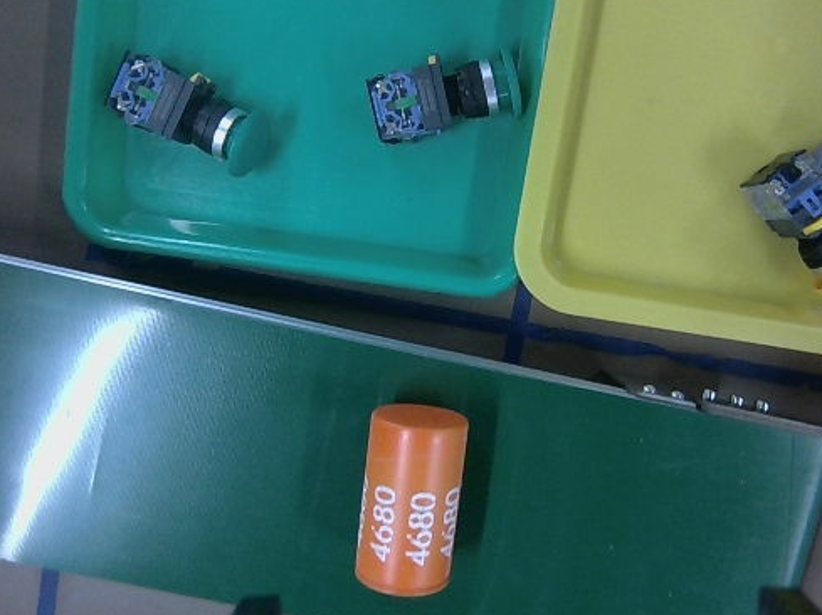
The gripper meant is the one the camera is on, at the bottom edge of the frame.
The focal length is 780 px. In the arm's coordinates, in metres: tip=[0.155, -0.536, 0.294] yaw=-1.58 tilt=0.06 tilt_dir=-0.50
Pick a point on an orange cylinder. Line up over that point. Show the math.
Orange cylinder: at (417, 441)
Spot straight below the gripper: (470, 417)
Error right in the picture ≈ -0.026 m
Error up in the picture ≈ -0.005 m
Picture right, in the arm's axes = (cos(yaw), sin(yaw)) = (cos(-1.58), sin(-1.58)) = (-0.009, -1.000)
Picture up, in the arm's axes = (-sin(yaw), cos(yaw)) = (1.000, -0.009)
Move = error right · picture right + error up · picture up = -0.026 · (-0.009, -1.000) + (-0.005) · (1.000, -0.009) = (-0.005, 0.026) m
Target = tip + move = (0.155, -0.536) + (-0.005, 0.026) = (0.150, -0.510) m
Distance to move = √((-0.005)² + 0.026²) = 0.026 m
Already lined up (within 0.02 m)? 0.026 ≥ 0.02, so no
